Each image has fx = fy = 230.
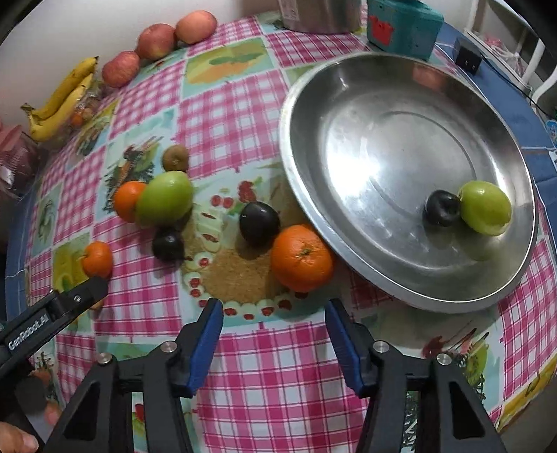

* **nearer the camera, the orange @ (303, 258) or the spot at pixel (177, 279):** the orange @ (303, 258)
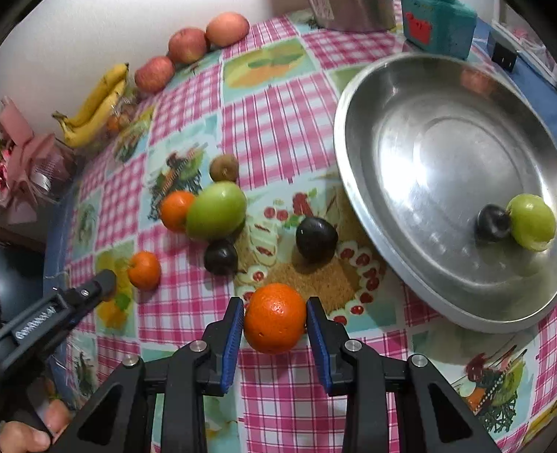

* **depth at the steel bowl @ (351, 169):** 0.129 meters
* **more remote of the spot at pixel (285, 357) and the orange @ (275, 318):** the spot at pixel (285, 357)
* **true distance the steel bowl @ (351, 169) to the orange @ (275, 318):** 0.094 meters
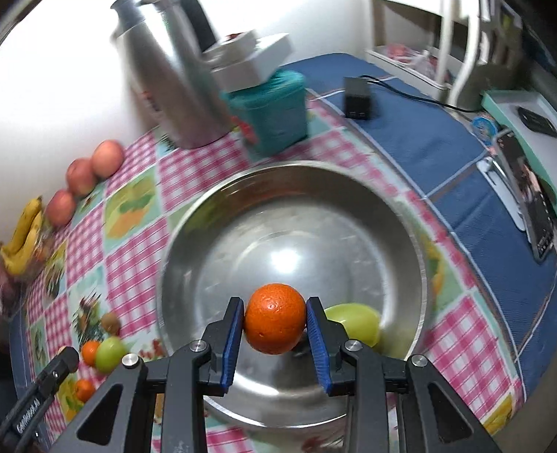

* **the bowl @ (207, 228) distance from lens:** 0.219 meters
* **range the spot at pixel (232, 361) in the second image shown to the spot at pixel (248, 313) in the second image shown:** 0.035 meters
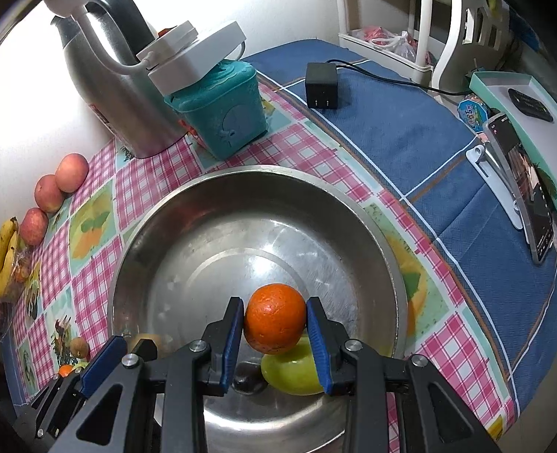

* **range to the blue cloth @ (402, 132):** 0.216 meters
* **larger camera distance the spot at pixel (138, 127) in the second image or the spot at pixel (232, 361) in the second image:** the spot at pixel (138, 127) in the second image
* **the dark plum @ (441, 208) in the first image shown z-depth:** 0.122 meters
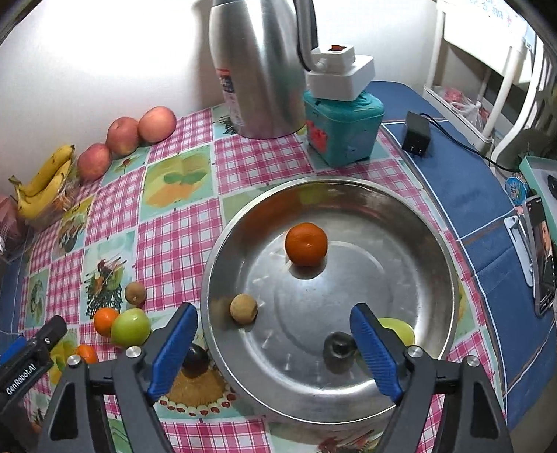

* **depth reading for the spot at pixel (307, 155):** 0.296 meters
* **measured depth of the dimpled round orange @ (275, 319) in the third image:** 0.099 meters
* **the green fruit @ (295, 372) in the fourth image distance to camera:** 0.110 meters
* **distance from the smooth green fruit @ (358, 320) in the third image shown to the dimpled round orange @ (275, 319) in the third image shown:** 0.071 meters
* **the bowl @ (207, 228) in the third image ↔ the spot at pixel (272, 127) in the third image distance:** 0.128 meters
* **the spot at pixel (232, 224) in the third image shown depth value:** 0.228 meters
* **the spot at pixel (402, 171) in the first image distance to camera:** 0.156 meters
